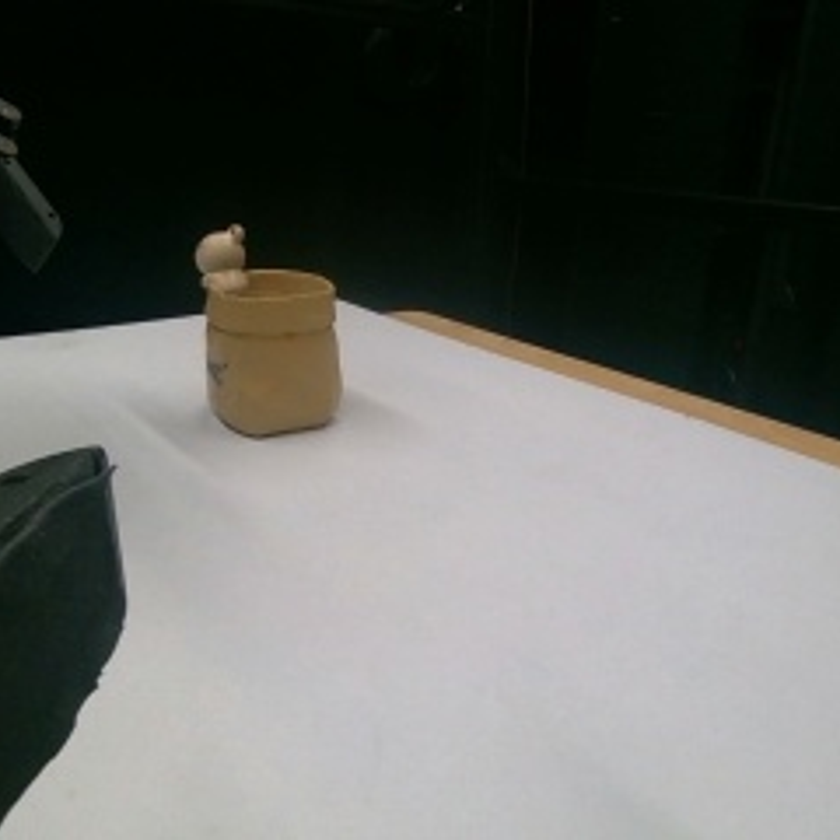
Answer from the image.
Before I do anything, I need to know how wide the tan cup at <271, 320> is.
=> Around 2.7in
